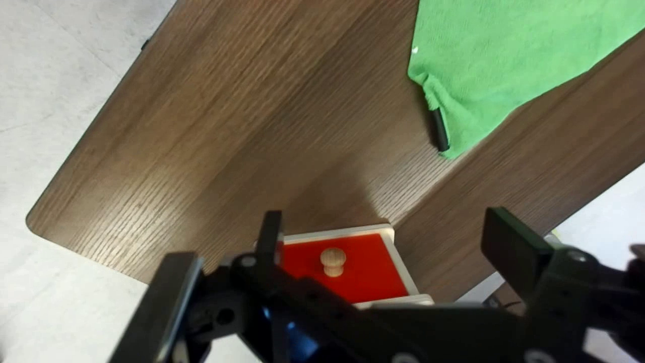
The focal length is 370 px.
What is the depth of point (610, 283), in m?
0.113
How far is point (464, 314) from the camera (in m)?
0.095
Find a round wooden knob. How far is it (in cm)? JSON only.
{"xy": [332, 256], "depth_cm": 34.3}
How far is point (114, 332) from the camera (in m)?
1.455
